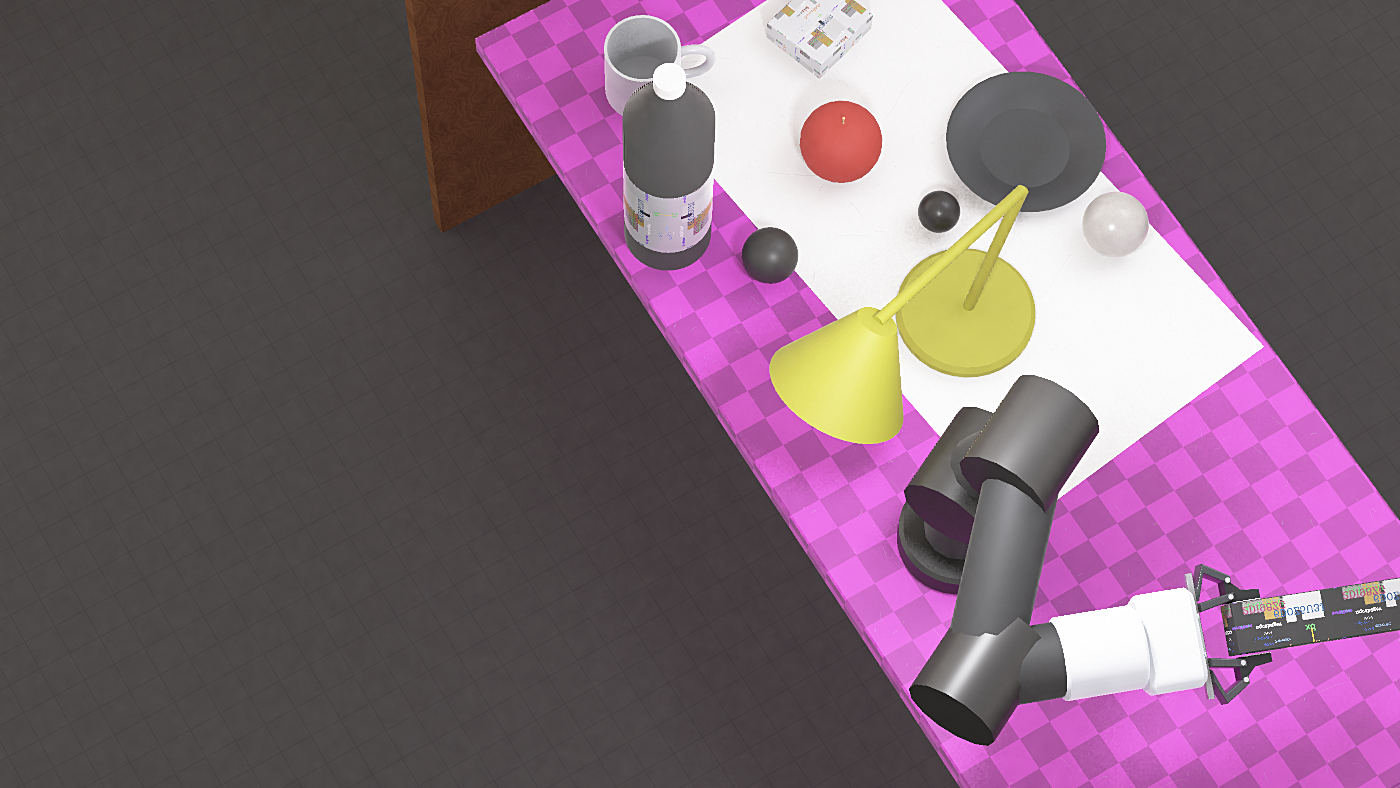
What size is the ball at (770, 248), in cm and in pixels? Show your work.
True size ~ 5.5 cm
Edge pixels: (770, 227), (770, 283)
Size in the image = 283 - 227 = 56 px
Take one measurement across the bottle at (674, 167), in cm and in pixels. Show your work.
True size ~ 8.6 cm
Edge pixels: (623, 167), (713, 167)
Size in the image = 713 - 623 = 90 px
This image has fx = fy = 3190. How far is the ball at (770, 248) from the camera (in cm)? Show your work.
Distance = focal length * true size / size in the image = 3190 * 5.5 / 56 = 313.3 cm
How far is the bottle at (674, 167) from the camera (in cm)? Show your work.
Distance = focal length * true size / size in the image = 3190 * 8.6 / 90 = 304.8 cm
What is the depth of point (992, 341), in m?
3.152
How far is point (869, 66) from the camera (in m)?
3.299
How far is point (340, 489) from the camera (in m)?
3.807
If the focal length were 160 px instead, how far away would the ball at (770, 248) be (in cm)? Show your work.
Distance = focal length * true size / size in the image = 160 * 5.5 / 56 = 15.7 cm
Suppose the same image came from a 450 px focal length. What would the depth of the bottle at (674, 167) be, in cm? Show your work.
Distance = focal length * true size / size in the image = 450 * 8.6 / 90 = 43.0 cm
